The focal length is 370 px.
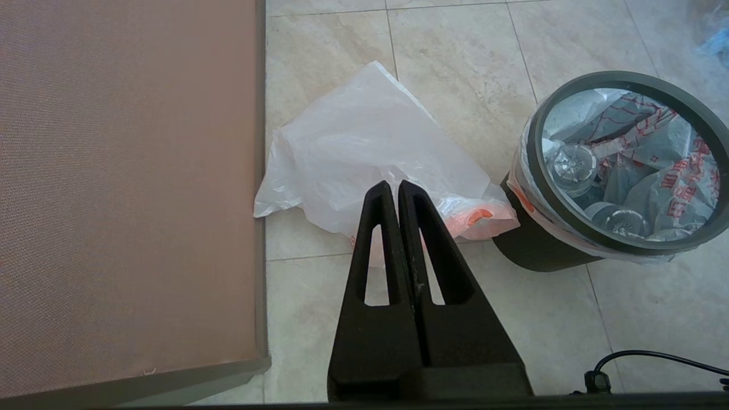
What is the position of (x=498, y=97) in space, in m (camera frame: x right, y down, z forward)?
(0.304, -0.255, 0.831)

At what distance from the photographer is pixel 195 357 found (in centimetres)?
39.4

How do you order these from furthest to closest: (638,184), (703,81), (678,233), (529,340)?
1. (703,81)
2. (529,340)
3. (638,184)
4. (678,233)

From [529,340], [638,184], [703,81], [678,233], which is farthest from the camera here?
[703,81]

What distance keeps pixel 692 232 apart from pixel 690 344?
380 mm

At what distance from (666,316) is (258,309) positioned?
28.43 inches

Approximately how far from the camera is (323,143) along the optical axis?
541mm

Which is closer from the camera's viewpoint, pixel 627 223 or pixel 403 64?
pixel 627 223

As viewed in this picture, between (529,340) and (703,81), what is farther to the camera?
(703,81)

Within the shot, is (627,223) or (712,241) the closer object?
(627,223)

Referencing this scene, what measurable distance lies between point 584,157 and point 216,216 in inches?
21.05

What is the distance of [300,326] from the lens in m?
0.62

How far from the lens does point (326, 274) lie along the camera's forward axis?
0.66 metres

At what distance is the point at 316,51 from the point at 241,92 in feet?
0.94

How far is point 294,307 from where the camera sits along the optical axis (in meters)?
0.64

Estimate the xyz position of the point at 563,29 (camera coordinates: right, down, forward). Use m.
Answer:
(0.492, -0.442, 0.903)

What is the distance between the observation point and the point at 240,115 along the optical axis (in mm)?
623

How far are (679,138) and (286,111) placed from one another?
0.67 m

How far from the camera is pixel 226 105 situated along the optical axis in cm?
57.2

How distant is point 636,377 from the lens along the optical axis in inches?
25.39

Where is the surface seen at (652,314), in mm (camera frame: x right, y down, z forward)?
(530, 187, 674)

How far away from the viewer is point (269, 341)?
2.021 feet

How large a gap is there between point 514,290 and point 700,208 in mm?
311
